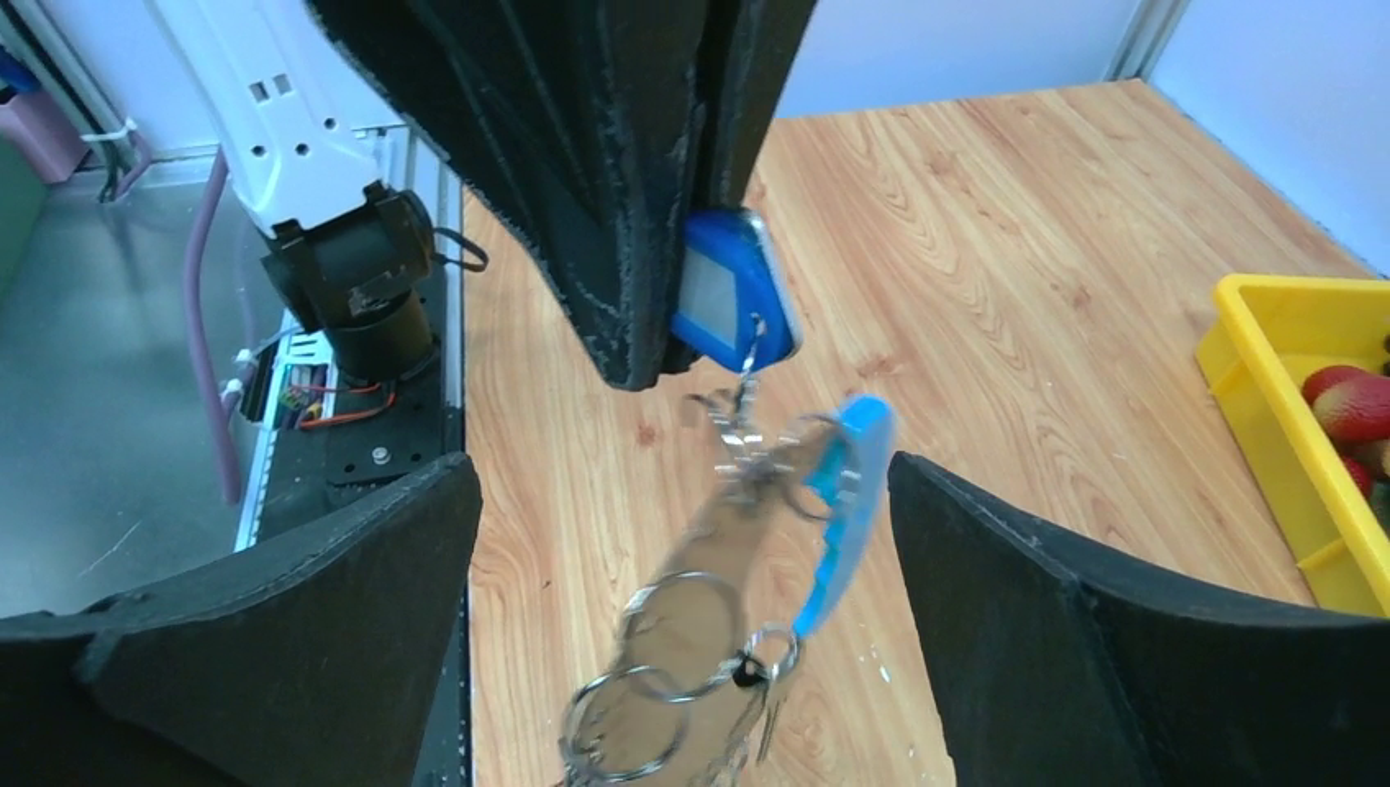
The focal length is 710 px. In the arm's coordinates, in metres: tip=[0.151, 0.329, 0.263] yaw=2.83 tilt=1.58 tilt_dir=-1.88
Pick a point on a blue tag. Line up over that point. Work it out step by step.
Blue tag: at (733, 304)
Spot straight below the gripper: (660, 474)
Error right in the picture ≈ 0.012 m
Error up in the picture ≈ -0.010 m, after correcting for the viewing angle (in raw pixels, the point is above the landing spot)
Picture right, in the arm's axes = (cos(yaw), sin(yaw)) = (cos(2.83), sin(2.83)) = (-0.952, 0.307)
Picture up, in the arm's axes = (-sin(yaw), cos(yaw)) = (-0.307, -0.952)
Move = error right * picture right + error up * picture up = 0.012 * (-0.952, 0.307) + (-0.010) * (-0.307, -0.952) = (-0.008, 0.013) m
Goal = tip + move = (0.151, 0.329) + (-0.008, 0.013) = (0.143, 0.342) m
Length of the move = sqrt((-0.008)^2 + 0.013^2) = 0.015 m
Lined up to begin with (within 0.02 m)? 0.015 < 0.02, so yes
